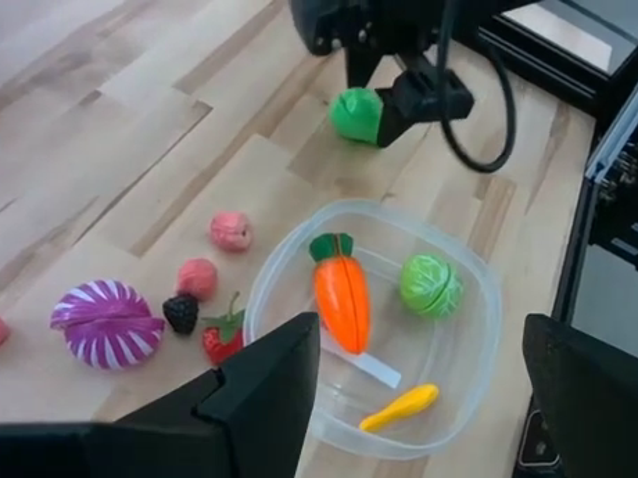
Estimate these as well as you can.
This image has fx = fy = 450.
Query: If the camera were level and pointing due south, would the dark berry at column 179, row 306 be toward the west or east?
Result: east
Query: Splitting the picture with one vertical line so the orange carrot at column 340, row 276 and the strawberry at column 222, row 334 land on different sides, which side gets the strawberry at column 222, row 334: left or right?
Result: left
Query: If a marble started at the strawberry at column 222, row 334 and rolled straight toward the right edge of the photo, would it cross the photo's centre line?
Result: yes
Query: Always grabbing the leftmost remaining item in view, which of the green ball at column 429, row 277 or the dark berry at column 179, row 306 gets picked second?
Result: the green ball
